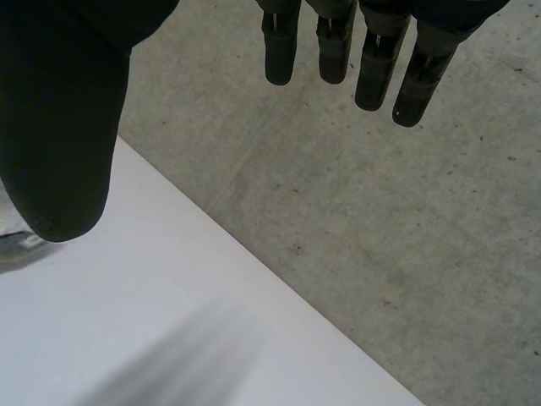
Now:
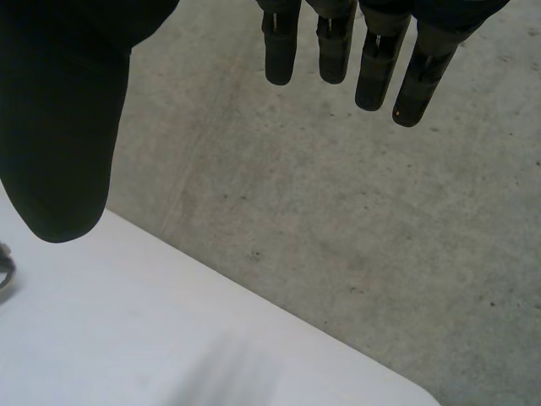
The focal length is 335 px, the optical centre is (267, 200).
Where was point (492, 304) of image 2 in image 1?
[536, 353]
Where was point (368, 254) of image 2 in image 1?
[410, 271]
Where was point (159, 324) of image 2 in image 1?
[197, 295]
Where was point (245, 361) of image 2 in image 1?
[270, 348]
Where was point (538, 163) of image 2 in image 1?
out of view
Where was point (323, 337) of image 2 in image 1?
[347, 343]
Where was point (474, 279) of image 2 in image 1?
[521, 323]
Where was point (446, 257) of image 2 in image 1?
[495, 293]
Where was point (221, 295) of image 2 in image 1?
[256, 280]
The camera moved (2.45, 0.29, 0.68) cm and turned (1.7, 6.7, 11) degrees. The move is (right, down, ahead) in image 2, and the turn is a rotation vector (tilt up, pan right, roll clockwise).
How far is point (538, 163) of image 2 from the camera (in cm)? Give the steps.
Same point in image 1: out of view, so can't triangulate
Depth ≈ 56.9 cm
